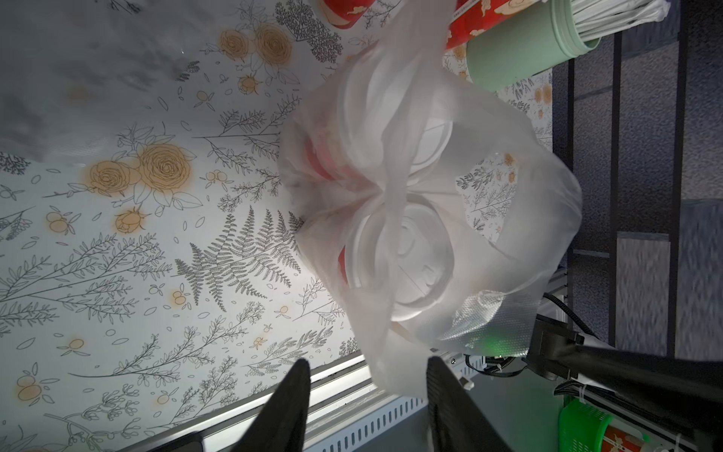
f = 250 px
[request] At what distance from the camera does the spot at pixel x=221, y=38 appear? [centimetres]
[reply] I'd estimate 26.7 centimetres.
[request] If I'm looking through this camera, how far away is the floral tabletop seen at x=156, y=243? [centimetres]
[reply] Around 24.7 centimetres.
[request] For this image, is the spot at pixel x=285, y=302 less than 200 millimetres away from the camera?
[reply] no
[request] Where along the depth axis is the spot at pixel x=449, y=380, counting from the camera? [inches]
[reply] Roughly 3.1 inches.
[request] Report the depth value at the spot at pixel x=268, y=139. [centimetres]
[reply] It's roughly 29.4 centimetres from the lens.
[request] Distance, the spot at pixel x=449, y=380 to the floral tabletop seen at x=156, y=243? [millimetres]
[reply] Looks like 286 millimetres.
